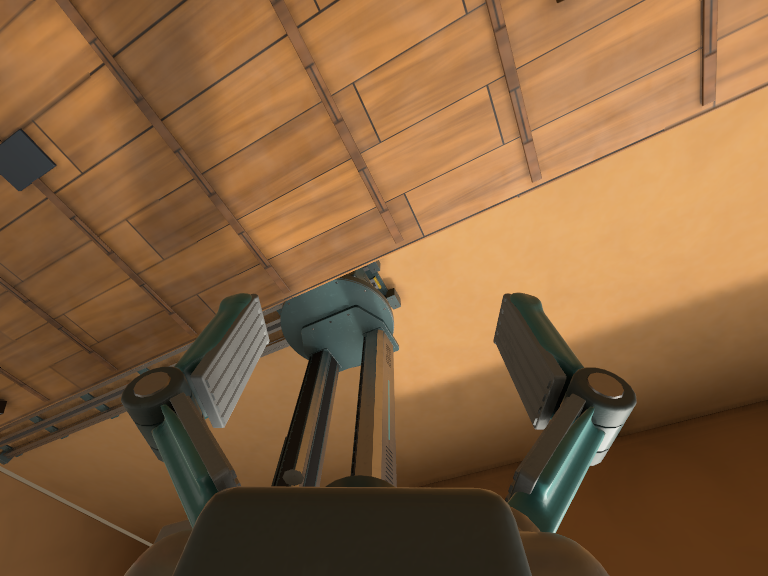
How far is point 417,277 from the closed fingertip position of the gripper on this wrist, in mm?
1281

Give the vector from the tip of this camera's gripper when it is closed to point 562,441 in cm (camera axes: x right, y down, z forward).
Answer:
(4.2, 2.3, -6.1)

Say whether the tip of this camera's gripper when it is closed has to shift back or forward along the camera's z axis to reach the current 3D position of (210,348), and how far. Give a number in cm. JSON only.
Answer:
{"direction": "back", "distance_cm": 3.4}

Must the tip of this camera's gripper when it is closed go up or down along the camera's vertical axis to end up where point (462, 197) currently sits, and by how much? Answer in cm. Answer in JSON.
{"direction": "up", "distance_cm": 15.1}

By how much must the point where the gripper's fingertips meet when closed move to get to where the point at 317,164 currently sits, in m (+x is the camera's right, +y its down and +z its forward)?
(-0.096, -0.193, 0.344)

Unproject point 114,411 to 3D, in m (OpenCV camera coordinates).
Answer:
(-1.513, 0.693, 1.833)

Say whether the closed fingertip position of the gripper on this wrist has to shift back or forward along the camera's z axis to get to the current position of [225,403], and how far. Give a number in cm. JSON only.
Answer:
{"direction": "back", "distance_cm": 3.0}

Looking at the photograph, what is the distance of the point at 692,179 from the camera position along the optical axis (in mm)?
1183

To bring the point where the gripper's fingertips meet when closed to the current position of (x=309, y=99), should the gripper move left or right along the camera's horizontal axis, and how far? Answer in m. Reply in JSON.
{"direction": "left", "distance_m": 0.098}

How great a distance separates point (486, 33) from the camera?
0.398 m

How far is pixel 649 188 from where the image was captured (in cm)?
120.1

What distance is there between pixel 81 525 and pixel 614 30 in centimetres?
395.8

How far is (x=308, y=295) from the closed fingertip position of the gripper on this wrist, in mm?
1073

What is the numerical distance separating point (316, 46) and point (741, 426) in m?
2.630

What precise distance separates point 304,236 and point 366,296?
649mm

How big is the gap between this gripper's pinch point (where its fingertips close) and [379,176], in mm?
395

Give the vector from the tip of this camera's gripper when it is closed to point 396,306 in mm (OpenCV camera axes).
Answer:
(55, 68, 1275)

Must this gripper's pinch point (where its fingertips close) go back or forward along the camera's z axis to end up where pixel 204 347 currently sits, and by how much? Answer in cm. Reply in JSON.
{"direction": "back", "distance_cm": 3.4}

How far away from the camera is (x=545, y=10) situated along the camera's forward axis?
1.267ft

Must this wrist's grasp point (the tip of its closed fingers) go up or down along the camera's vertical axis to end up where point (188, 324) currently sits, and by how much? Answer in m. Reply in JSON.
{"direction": "down", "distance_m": 0.060}
